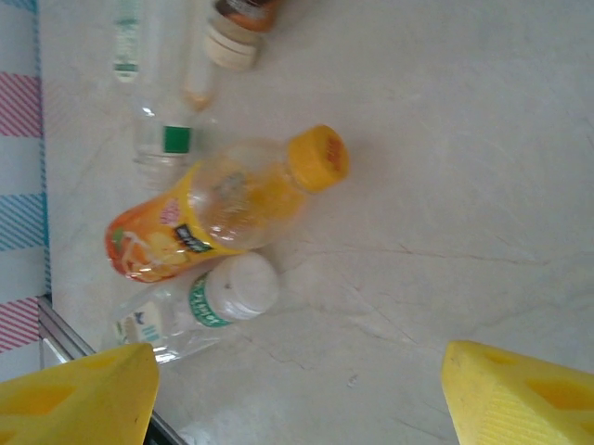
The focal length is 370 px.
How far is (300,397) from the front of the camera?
253 mm

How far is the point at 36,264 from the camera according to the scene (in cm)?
59.4

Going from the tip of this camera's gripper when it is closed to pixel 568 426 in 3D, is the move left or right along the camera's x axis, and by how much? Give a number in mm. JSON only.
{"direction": "right", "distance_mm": 40}

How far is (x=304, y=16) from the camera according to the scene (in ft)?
0.706

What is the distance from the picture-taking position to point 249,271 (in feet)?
0.735

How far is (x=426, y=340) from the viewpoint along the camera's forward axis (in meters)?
0.192

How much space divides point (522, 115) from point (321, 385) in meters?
0.193

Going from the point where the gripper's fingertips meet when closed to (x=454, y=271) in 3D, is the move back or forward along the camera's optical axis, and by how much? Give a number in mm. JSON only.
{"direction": "forward", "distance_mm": 86}

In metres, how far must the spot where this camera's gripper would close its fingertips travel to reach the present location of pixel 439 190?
0.123

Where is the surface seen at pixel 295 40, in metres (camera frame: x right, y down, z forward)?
(0.002, -0.112, 0.221)

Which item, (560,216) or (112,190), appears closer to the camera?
(560,216)

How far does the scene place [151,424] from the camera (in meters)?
0.402

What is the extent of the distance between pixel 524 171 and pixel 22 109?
2.092 feet

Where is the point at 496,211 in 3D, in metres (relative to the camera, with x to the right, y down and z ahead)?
(0.092, -0.005, 0.164)

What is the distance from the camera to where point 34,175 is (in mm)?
562

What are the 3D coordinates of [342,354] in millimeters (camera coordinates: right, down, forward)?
(31, 82, 227)

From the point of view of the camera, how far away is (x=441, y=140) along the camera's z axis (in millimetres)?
175

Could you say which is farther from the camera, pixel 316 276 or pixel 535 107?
pixel 316 276

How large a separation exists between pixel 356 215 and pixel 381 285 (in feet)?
0.136

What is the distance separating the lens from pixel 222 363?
0.306 metres

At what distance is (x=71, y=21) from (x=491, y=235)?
479mm

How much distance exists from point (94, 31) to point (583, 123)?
43.1 cm

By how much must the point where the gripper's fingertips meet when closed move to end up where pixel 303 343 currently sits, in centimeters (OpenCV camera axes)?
(0.6, 4.6, 15.4)

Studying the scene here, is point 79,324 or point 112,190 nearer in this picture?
point 112,190

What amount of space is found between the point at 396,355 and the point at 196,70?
0.237 m

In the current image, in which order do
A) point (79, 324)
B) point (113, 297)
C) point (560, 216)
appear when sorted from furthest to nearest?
point (79, 324)
point (113, 297)
point (560, 216)

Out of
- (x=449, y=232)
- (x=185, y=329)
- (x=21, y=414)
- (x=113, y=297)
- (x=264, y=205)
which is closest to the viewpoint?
(x=21, y=414)
